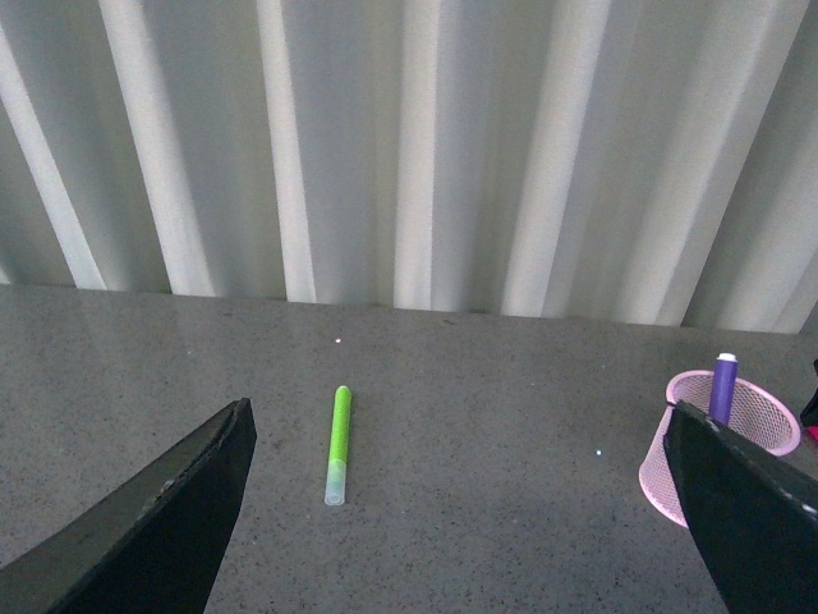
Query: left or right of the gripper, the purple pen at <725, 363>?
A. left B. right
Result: B.
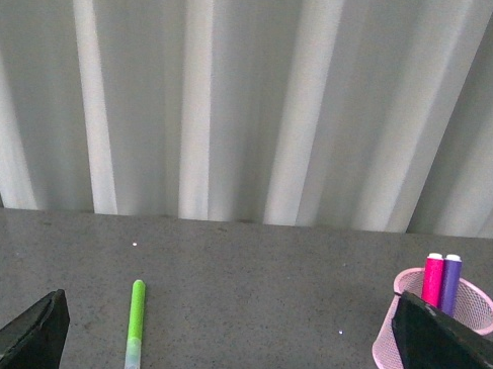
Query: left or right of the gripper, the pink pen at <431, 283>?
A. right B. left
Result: A.
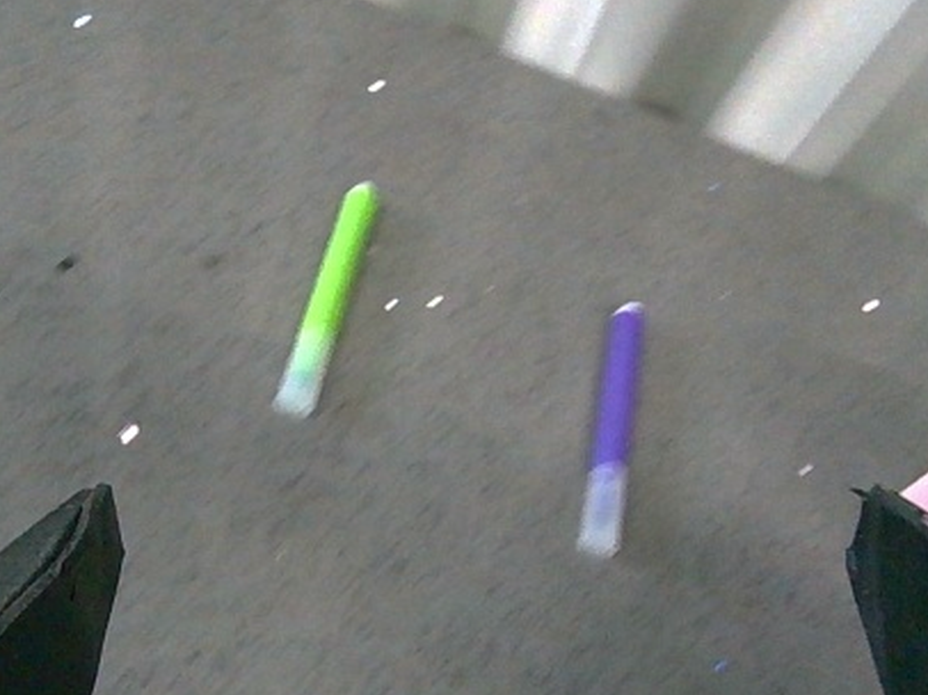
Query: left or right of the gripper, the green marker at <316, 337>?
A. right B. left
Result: B.
